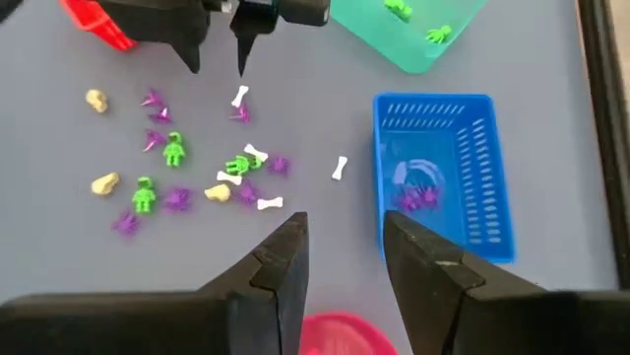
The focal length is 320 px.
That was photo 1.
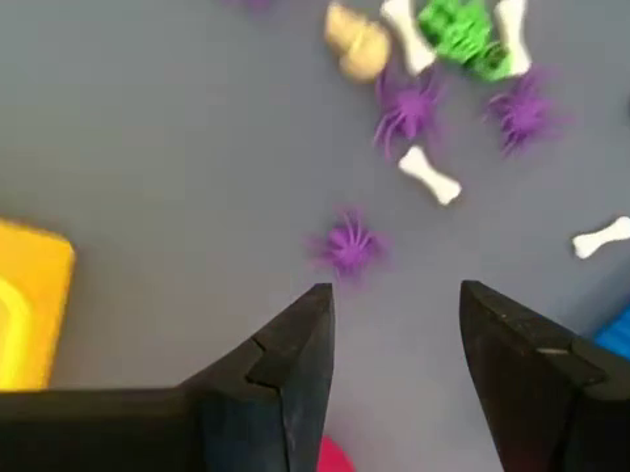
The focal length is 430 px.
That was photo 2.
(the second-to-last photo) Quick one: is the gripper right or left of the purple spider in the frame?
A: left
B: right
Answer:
B: right
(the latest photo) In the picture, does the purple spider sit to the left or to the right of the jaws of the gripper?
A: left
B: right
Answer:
B: right
